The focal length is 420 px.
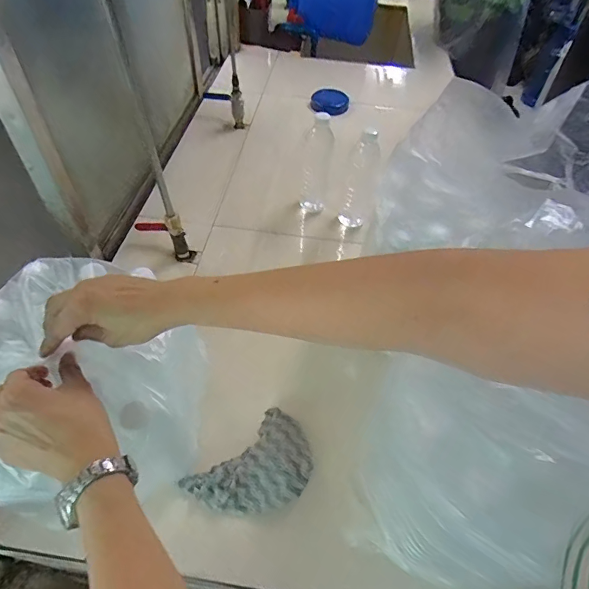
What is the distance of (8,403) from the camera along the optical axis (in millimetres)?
321

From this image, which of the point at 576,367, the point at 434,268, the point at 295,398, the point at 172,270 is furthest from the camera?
the point at 172,270

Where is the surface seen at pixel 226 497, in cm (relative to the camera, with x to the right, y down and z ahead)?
(-8.6, 25.7, 52.3)

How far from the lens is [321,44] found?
1719 mm

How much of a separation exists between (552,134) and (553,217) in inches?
6.68

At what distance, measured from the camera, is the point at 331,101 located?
50.15 inches

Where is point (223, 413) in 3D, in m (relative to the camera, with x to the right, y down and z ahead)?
(-0.109, 0.182, 0.636)

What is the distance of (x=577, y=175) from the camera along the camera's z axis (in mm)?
541

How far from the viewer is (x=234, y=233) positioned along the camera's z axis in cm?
92.2

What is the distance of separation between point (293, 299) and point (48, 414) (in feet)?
0.69

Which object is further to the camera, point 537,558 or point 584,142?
point 584,142

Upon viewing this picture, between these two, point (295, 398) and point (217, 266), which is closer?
point (295, 398)

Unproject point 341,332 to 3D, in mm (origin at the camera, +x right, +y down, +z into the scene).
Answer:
(35, 28, 309)

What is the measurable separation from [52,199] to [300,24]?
1.46m

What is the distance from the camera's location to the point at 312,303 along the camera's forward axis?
0.31 meters

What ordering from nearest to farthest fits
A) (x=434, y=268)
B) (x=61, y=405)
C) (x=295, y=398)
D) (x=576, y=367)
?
(x=576, y=367) → (x=434, y=268) → (x=61, y=405) → (x=295, y=398)

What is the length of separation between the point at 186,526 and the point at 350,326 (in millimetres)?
382

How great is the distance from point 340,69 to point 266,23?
1.182 ft

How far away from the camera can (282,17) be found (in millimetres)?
1706

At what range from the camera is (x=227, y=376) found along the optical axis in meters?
0.65

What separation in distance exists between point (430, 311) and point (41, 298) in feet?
1.34

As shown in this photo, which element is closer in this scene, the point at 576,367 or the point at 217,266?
the point at 576,367

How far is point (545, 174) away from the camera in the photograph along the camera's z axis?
0.59 meters
